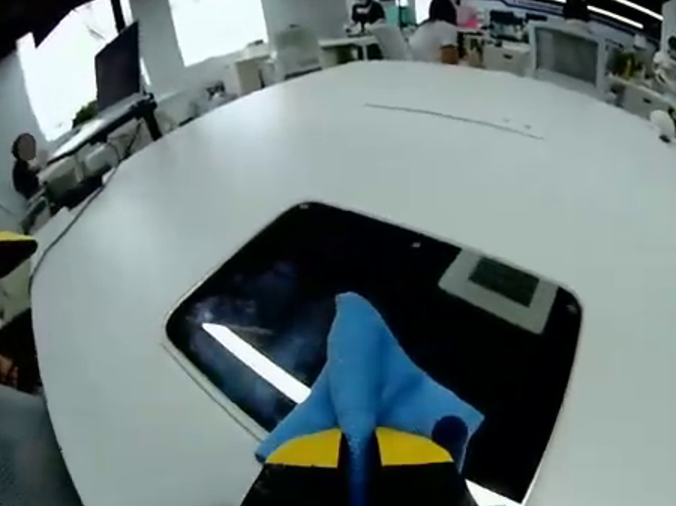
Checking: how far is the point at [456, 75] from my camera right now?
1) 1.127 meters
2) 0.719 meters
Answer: 2
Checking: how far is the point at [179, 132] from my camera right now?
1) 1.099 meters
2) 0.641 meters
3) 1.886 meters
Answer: 2
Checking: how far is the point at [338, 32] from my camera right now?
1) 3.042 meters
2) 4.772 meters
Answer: 2
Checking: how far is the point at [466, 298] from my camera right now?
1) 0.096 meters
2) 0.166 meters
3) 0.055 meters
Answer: 2
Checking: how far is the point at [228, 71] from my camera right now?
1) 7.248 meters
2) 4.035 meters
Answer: 2
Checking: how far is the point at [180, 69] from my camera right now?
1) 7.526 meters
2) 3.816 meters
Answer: 2
